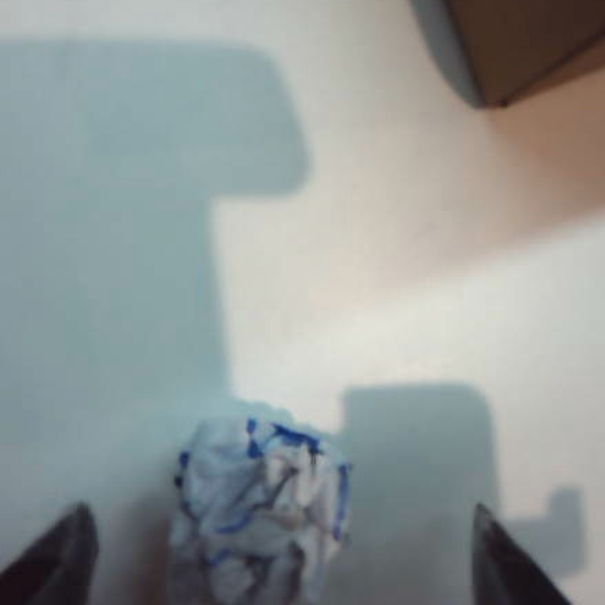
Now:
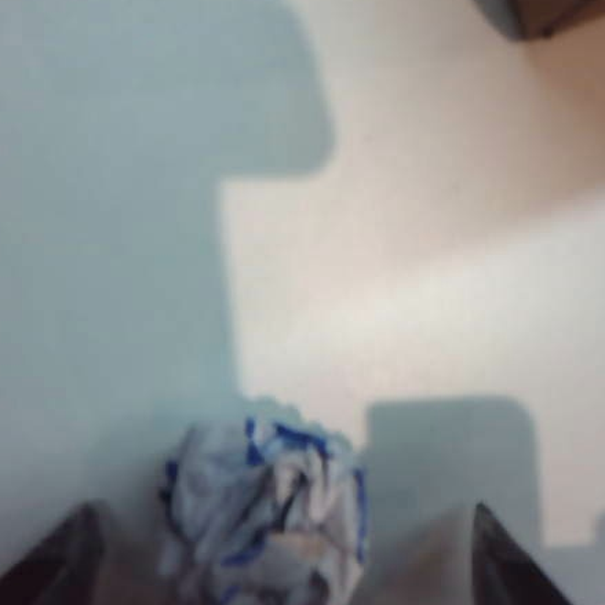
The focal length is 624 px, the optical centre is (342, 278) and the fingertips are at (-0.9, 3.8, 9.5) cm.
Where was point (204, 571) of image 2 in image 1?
[203, 540]
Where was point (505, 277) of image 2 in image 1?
[473, 298]
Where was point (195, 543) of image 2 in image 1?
[199, 520]
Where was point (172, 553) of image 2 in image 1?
[182, 528]
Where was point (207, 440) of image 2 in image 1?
[213, 434]
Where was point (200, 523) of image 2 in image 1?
[205, 503]
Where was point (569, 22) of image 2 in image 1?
[524, 94]
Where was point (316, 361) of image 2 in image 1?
[305, 371]
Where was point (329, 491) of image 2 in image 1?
[315, 480]
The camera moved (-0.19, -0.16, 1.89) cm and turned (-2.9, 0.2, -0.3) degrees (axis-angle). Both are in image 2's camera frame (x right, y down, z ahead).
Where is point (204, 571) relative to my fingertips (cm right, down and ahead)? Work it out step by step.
Match in image 1: (203, 540)
Lens distortion: small
With the camera's turn undone = (203, 540) rotated by (2.9, -0.2, 0.3) degrees = (202, 503)
Disparity in y = 503 - 571 = -68 px
Pixels from centre = 503 - 278 = 225 px
Depth = (focal length * move down - pixels from centre * move ahead) / disparity = (624 * (-0.16) - 225 * 1.89) / (-68) = (-99.84 - 425.25) / (-68) = -525.09 / (-68) = 7.7 cm
Right of the camera = (x - centre x) * depth / focal length = (204 - 342) * 7.7 / 624 = -1.7 cm
Down from the camera = (y - centre y) * depth / focal length = (571 - 278) * 7.7 / 624 = 3.6 cm
From the fingertips = (right, down, depth) - fingertips = (-1.7, 3.6, 7.7) - (-0.9, 3.8, 9.5) = (-0.8, -0.2, -1.8) cm
Would the fingertips close on that exact spot? maybe
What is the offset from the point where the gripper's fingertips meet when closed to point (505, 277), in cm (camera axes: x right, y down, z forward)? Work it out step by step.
Match in image 1: (473, 298)
Lens distortion: small
With the camera's turn undone = (473, 298) rotated by (2.9, -0.2, 0.3) degrees = (471, 267)
Disparity in x = 471 - 505 = -34 px
Pixels from centre = 471 - 342 = 129 px
Depth = (focal length * move right - pixels from centre * move ahead) / disparity = (624 * (-0.19) - 129 * 1.89) / (-34) = (-118.56 - 243.81) / (-34) = -362.37 / (-34) = 10.7 cm
Right of the camera = (x - centre x) * depth / focal length = (505 - 342) * 10.7 / 624 = 2.8 cm
Down from the camera = (y - centre y) * depth / focal length = (277 - 278) * 10.7 / 624 = 0.0 cm
From the fingertips = (right, down, depth) - fingertips = (2.8, 0.0, 10.7) - (-0.9, 3.8, 9.5) = (3.7, -3.8, 1.2) cm
Would the fingertips close on that exact spot? no
